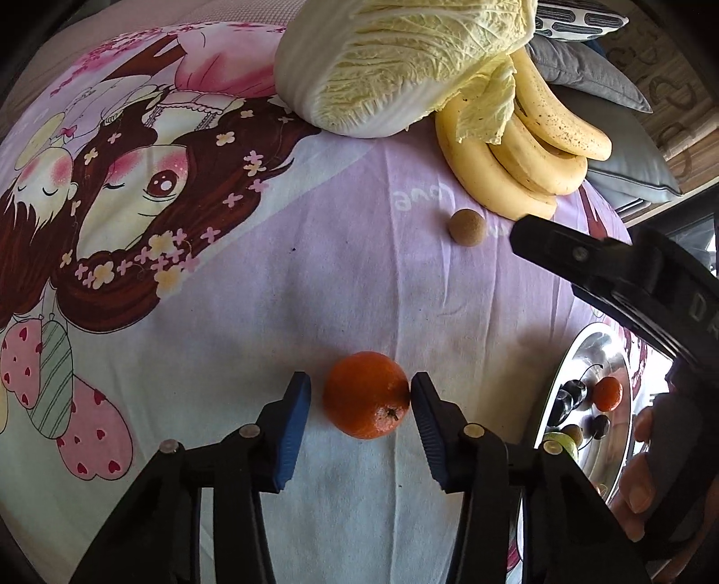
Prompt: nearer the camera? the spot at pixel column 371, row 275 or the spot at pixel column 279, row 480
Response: spot at pixel column 279, row 480

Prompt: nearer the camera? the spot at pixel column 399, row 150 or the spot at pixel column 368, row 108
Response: spot at pixel column 368, row 108

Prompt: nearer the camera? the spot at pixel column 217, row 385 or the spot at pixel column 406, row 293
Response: spot at pixel column 217, row 385

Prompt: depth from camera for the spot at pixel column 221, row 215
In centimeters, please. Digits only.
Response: 13.0

